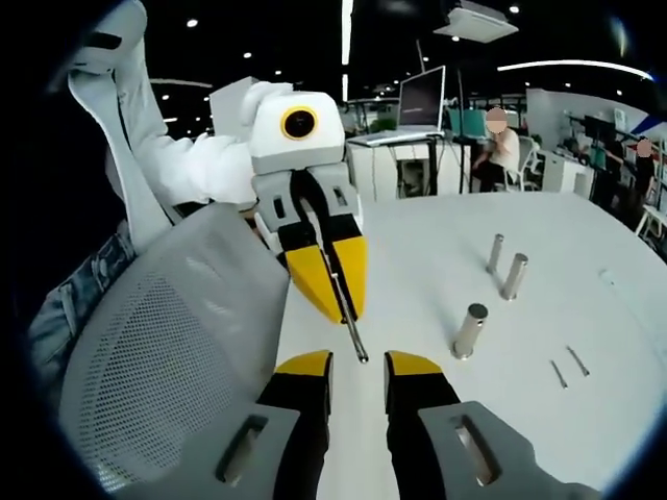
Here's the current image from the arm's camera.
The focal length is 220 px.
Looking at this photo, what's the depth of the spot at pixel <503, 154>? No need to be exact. The depth is 166 cm.
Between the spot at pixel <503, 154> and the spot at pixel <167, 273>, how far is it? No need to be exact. Roughly 254 cm.
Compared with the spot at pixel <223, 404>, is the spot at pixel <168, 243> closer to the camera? No.
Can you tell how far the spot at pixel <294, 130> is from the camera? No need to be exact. Around 14 cm.
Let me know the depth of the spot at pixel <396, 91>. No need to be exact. The camera is 376 cm from the spot at pixel <396, 91>.
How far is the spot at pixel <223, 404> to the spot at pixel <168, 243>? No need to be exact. Best guess: 19 cm.
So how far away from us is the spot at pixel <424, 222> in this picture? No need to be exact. The depth is 45 cm.
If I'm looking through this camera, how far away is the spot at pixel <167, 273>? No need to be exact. I'd estimate 18 cm.
